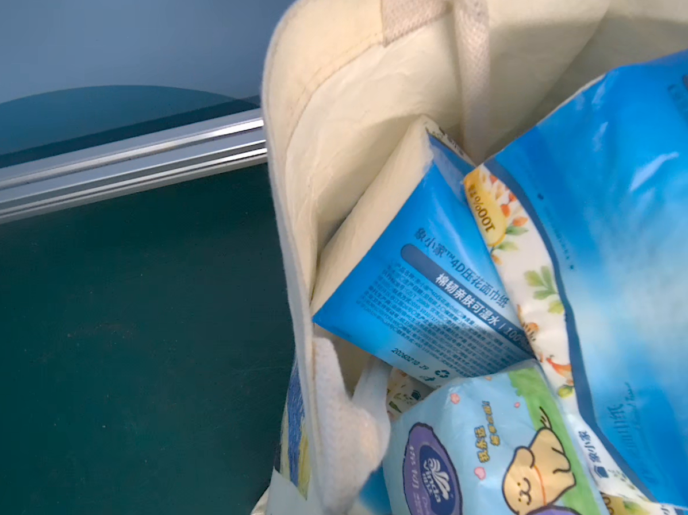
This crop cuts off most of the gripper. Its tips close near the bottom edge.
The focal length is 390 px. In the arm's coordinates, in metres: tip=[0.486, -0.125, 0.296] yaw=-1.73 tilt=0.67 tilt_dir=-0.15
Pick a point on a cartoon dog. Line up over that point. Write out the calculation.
Cartoon dog: pixel (514, 502)
Spot straight below the gripper: (358, 411)
Gap right in the picture ≈ 0.052 m
Gap up in the picture ≈ -0.009 m
Picture right, in the arm's axes = (cos(yaw), sin(yaw)) = (cos(-1.73), sin(-1.73)) = (-0.159, -0.987)
Picture up, in the arm's axes = (-sin(yaw), cos(yaw)) = (0.987, -0.159)
Move = gap right × picture right + gap up × picture up = 0.052 × (-0.159, -0.987) + (-0.009) × (0.987, -0.159) = (-0.017, -0.050) m
Target = tip + move = (0.486, -0.125) + (-0.017, -0.050) = (0.469, -0.175) m
Length of the move = √((-0.017)² + (-0.050)²) = 0.053 m
Lined up before the move (within 0.02 m)? 0.053 ≥ 0.02, so no
